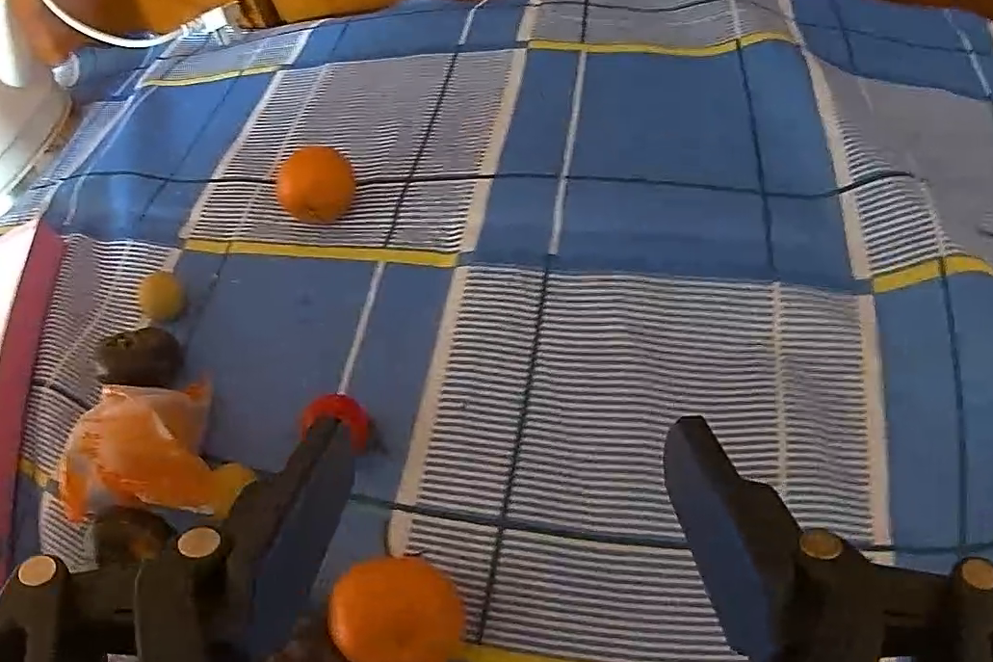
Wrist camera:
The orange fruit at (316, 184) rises 3.1 centimetres from the table.
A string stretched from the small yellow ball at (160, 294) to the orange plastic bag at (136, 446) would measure 10.7 centimetres.
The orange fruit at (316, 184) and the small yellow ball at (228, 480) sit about 14.2 centimetres from each other.
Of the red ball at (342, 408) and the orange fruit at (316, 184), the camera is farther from the orange fruit.
